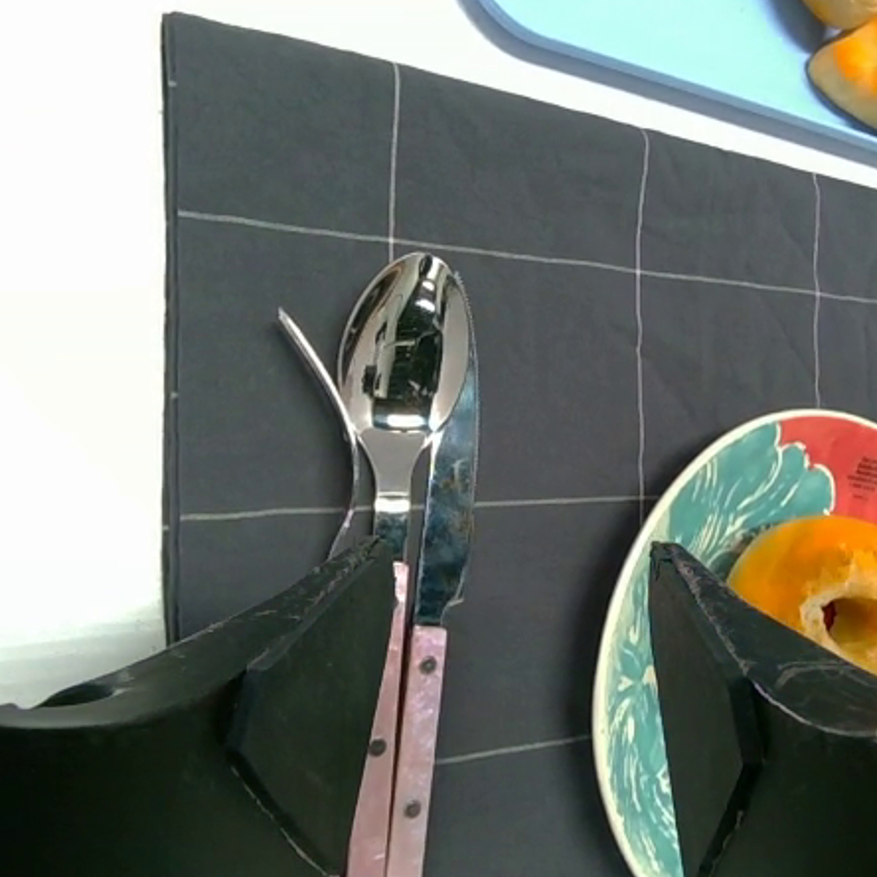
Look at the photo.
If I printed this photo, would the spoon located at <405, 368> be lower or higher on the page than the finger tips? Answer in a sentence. The spoon located at <405, 368> is higher in the photo.
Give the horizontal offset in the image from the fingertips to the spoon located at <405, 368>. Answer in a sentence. The left/right gap between the gripper fingers and the spoon located at <405, 368> measures 3.7 cm to the left.
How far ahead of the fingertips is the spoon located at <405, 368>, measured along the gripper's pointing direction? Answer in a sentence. The axial distance from the jaws to the spoon located at <405, 368> is 8.8 cm.
